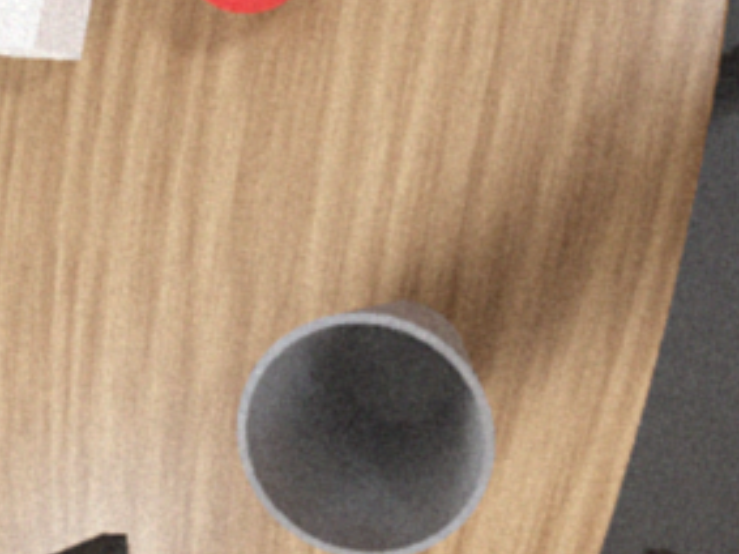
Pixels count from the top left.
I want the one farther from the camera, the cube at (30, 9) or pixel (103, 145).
pixel (103, 145)

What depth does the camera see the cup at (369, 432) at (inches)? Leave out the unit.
12.5

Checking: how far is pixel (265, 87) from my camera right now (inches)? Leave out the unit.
12.9

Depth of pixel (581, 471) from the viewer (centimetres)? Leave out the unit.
32.4

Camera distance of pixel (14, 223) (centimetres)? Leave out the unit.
35.6

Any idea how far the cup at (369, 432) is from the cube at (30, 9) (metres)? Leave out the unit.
0.244

